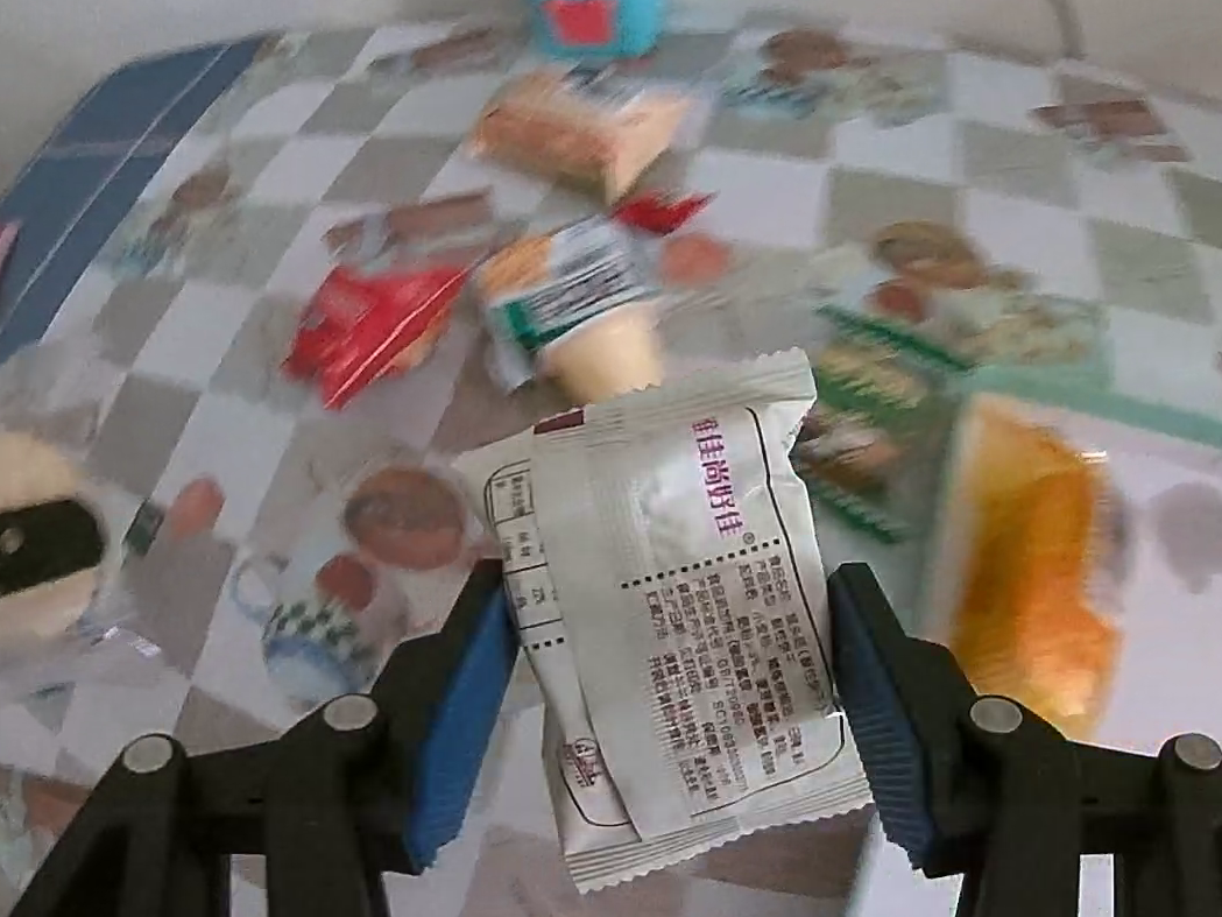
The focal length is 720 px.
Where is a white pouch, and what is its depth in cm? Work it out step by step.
Position in the image: (654, 520)
Endpoints: (531, 662), (824, 582)
Size in the image = √((824 − 531)² + (662 − 582)²) = 304 px
True size ≈ 4.8 cm
Distance = focal length × true size ÷ size in the image = 720 × 4.8 ÷ 304 = 11.4 cm
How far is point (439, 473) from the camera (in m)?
0.259
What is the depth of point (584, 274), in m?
0.273
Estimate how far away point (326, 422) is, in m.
0.276
